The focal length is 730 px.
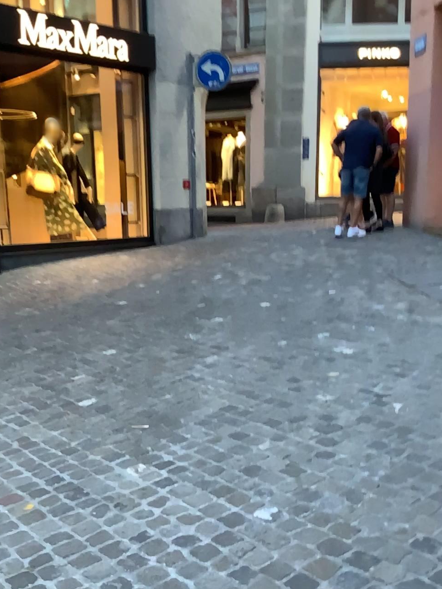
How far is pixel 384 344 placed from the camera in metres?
4.72

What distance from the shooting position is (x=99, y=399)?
4175 mm

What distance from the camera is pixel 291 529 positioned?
2.49m

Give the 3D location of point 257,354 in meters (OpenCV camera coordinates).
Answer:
(0.24, 0.40, 4.79)

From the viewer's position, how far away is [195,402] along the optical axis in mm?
3952

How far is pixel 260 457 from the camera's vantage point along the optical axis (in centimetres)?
314

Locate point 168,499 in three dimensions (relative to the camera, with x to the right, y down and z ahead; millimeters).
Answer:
(-207, 799, 2822)

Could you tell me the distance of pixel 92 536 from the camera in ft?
8.43

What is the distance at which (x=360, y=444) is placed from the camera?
3.17 meters

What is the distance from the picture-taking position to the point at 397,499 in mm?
2634

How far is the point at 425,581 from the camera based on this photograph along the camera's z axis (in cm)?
211

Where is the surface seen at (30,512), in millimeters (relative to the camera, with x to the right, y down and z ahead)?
(-737, 846, 2806)
